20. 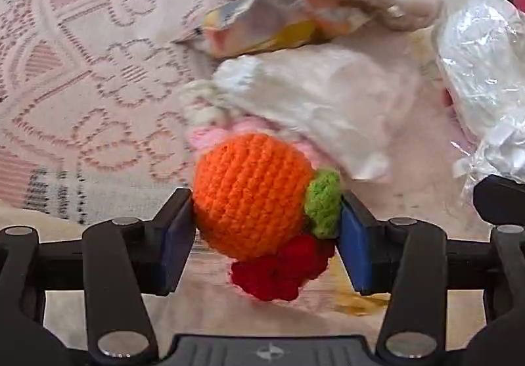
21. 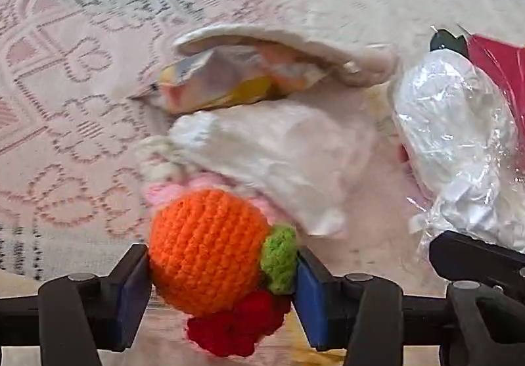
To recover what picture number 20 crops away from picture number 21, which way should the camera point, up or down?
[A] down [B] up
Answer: [B]
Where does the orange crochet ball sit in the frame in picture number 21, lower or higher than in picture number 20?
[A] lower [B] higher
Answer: [A]
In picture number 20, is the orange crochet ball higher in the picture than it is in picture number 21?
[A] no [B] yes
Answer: [B]
